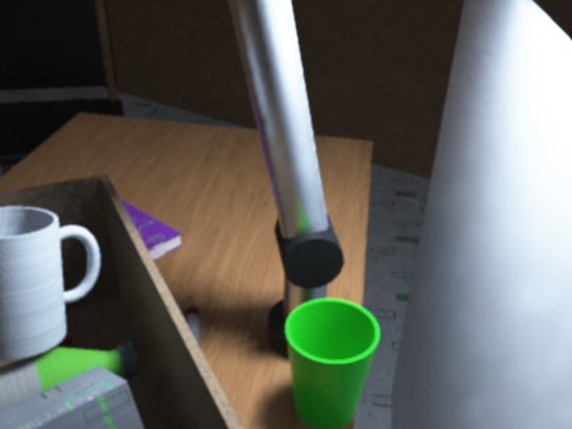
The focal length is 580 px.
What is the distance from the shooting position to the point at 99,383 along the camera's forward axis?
17.04 inches

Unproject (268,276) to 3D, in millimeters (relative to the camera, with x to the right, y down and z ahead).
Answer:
(-23, 85, 790)

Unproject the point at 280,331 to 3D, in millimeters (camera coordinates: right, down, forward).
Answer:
(-6, 132, 648)

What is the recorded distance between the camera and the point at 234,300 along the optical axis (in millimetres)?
746

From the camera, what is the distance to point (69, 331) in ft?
2.240

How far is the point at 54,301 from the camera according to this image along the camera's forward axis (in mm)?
487

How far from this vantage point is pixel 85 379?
17.70 inches

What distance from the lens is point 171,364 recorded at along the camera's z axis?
20.37 inches

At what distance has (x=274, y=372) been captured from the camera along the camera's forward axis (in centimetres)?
64.1

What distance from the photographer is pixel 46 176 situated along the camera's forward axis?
39.84 inches

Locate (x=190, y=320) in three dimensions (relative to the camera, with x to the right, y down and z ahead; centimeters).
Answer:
(-11.2, 12.5, 68.9)

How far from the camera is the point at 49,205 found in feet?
2.104
